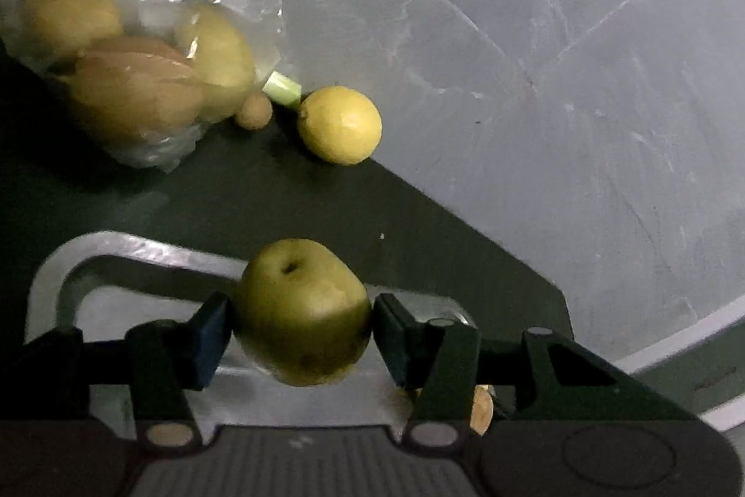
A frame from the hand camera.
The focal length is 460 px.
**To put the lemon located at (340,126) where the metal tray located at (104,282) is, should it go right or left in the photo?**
left

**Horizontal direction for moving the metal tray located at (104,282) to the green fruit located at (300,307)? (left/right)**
right

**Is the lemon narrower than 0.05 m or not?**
No.

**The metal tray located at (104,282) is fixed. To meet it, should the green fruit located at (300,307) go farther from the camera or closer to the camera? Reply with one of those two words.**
farther

